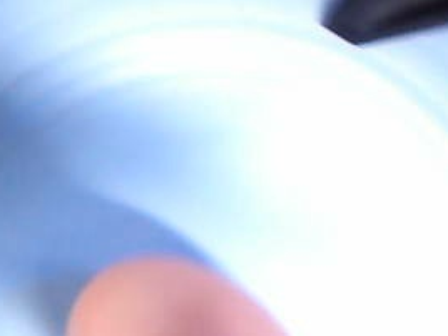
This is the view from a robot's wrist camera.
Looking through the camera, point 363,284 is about 208 millimetres away.
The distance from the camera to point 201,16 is 227 millimetres.
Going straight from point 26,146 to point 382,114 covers 103 millimetres.
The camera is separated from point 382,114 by 223 millimetres.
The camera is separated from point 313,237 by 210 millimetres.
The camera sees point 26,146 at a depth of 218 millimetres.
